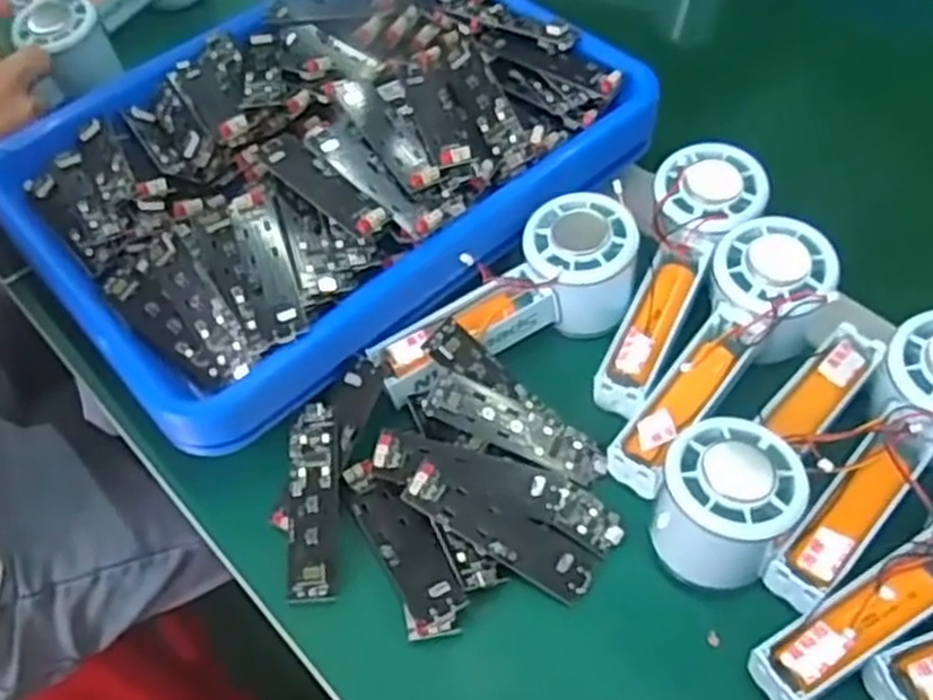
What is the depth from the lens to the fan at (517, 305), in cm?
45.5
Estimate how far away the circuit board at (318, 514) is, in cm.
41.8
